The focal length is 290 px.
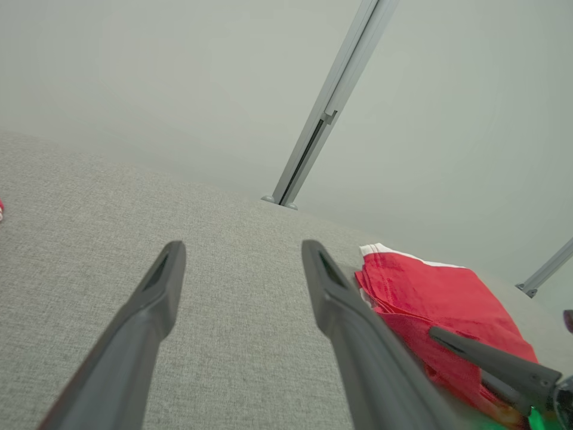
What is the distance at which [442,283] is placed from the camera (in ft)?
1.088

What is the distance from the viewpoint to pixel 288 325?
0.242m

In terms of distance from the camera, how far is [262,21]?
604 mm

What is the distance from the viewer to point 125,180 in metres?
0.339

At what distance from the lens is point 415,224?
0.950 m

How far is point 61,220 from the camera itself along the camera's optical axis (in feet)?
0.759

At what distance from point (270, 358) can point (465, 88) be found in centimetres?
81.6

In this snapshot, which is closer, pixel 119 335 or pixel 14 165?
pixel 119 335

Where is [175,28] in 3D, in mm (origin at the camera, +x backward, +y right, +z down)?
(-574, -221, -375)

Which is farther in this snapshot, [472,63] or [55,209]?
[472,63]

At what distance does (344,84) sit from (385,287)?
1.771ft

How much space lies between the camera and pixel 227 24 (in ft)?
1.946

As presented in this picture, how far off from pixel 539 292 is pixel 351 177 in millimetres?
971

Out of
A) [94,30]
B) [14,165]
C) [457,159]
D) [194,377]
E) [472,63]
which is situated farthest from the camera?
[457,159]

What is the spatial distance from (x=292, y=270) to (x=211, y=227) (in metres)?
0.100

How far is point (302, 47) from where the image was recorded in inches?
25.42

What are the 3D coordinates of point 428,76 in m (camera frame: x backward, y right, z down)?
(-0.729, 0.330, -0.321)

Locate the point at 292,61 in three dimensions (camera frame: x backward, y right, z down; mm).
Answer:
(-656, 14, -333)

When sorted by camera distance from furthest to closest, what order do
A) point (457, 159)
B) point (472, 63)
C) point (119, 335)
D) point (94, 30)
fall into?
point (457, 159), point (472, 63), point (94, 30), point (119, 335)

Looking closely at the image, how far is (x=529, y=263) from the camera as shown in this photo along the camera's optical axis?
1136mm

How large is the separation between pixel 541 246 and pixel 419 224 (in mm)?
515

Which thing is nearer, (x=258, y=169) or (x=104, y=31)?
(x=104, y=31)

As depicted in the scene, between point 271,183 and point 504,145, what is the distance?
640 mm
